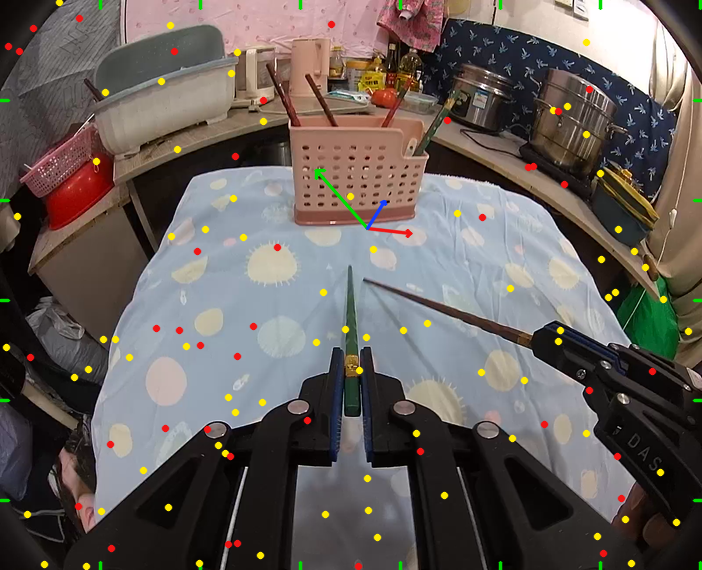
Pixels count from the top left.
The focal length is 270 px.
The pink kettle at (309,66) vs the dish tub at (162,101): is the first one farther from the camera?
Yes

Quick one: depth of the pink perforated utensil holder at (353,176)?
~332 millimetres

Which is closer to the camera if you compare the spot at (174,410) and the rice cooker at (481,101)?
The spot at (174,410)

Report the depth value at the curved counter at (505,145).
~778 millimetres

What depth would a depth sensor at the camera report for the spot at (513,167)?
~615 millimetres

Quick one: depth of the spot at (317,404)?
~84 millimetres

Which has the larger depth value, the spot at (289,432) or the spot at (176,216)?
The spot at (176,216)

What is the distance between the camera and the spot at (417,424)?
~70 millimetres

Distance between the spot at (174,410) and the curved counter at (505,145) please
~1125 millimetres

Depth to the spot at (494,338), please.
~274 millimetres

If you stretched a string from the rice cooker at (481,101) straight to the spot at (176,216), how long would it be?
~1020 millimetres

